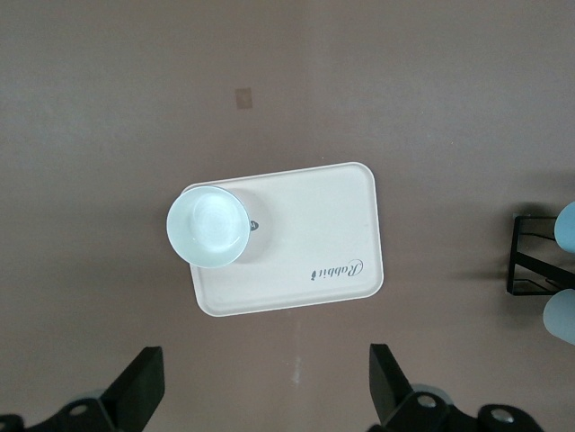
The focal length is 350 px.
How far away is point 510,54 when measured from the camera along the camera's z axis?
0.515 m

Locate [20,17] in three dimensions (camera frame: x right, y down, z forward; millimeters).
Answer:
(-392, -293, 504)

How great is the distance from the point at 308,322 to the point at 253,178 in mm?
256

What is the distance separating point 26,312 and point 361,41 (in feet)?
2.279

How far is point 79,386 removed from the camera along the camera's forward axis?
604 mm

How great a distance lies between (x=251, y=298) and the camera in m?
0.576

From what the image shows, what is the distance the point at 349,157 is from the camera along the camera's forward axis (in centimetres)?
54.0

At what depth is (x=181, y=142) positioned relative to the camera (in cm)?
53.5

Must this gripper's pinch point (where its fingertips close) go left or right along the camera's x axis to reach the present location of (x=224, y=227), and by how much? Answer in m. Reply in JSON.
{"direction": "left", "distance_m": 0.092}

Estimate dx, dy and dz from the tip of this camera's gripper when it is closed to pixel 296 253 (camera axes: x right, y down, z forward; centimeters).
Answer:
(2.1, -0.8, 39.9)

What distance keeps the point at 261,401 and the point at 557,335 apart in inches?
18.68

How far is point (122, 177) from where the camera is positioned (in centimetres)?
54.4

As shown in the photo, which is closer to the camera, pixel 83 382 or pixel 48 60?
pixel 48 60

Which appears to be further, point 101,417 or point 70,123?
point 70,123

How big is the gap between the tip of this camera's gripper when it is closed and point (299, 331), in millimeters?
443

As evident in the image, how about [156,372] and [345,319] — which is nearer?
[156,372]

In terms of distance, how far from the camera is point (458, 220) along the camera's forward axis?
21.97 inches

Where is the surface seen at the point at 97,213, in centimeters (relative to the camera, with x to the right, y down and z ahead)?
(-30.8, -1.0, 55.3)

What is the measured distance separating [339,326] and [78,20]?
618mm

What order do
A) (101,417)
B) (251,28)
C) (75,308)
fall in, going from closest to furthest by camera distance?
(101,417) → (251,28) → (75,308)

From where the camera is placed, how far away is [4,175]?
0.543 m

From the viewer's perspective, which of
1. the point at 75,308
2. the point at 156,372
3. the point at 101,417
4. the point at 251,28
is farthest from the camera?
the point at 75,308

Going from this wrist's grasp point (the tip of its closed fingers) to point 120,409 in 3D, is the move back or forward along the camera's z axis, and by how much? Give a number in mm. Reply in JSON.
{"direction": "back", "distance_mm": 50}

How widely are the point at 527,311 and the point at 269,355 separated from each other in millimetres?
444

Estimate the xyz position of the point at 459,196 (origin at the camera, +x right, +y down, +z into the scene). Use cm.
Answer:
(26.9, -3.7, 55.1)

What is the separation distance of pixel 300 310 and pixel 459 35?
48.9 centimetres

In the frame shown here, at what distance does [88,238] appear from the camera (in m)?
0.560
